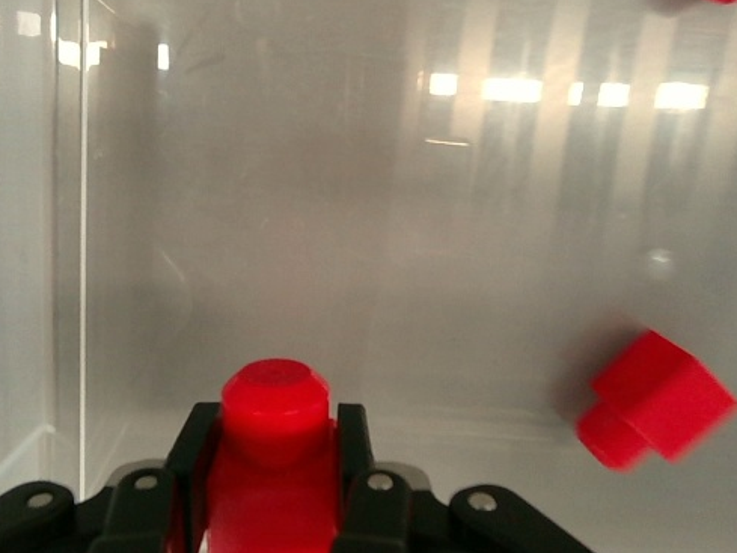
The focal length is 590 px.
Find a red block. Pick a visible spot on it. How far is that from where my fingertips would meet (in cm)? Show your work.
Where the fingertips would meet: pixel (277, 460), depth ~ 16.4 cm
Red block: pixel (662, 400), depth ~ 23.2 cm
Forward = object depth - fingertip depth = 23.2 - 16.4 = 6.8 cm
Right of the fingertips ~ 15.0 cm
Down from the fingertips ~ 0.2 cm
Distance = sqrt(forward**2 + right**2 + down**2) = sqrt(6.8**2 + 15.0**2 + 0.2**2) = 16.5 cm
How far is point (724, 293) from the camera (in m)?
0.257
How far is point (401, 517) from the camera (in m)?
0.106
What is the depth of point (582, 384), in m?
0.264
